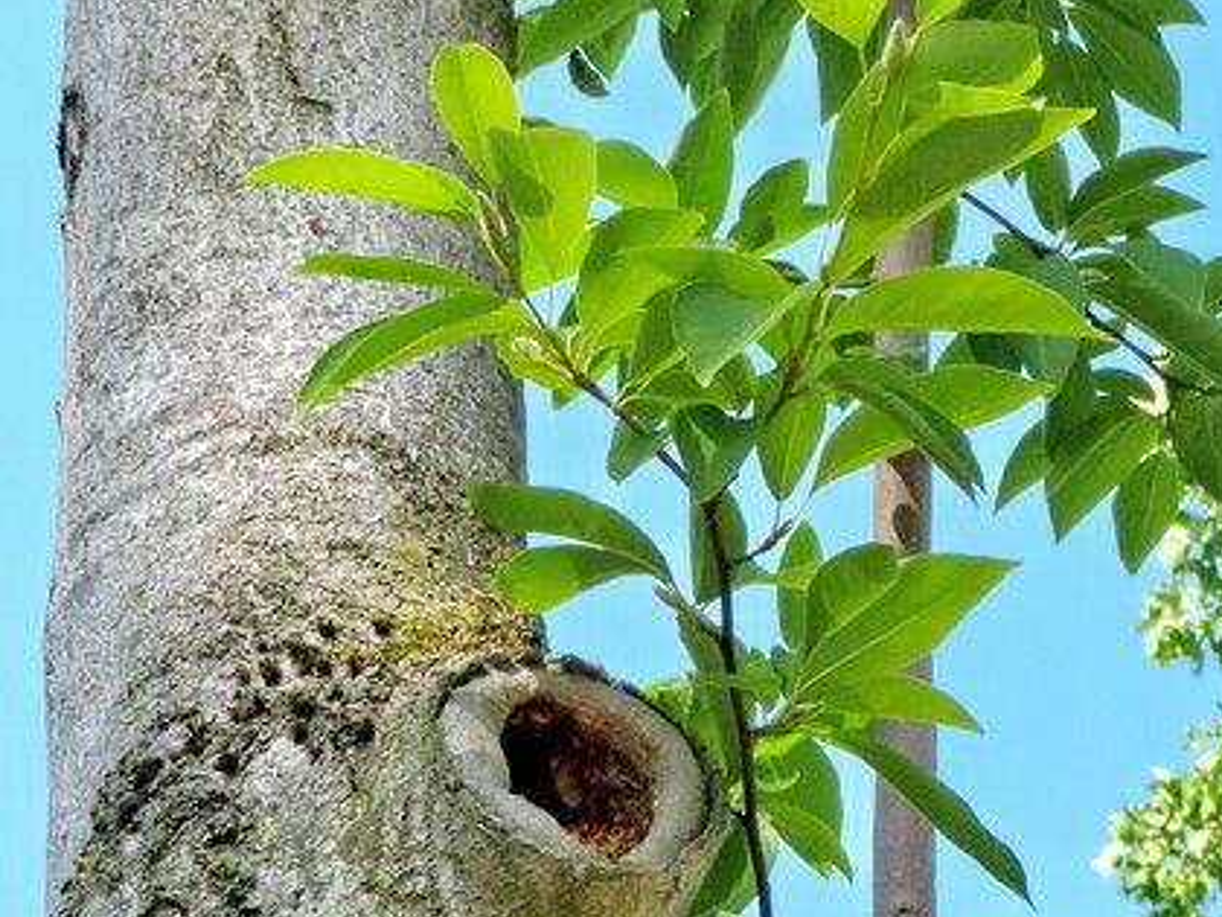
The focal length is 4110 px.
Give me a length estimate for the knot on trunk seen at (580, 767). -> approximately 11 cm
What's the z-distance of the knot on trunk seen at (580, 767) from the camera? -> approximately 153 cm
What's farther from the viewpoint: the thin tree trunk seen at (920, 743) or the green leaf seen at (961, 307)? -> the thin tree trunk
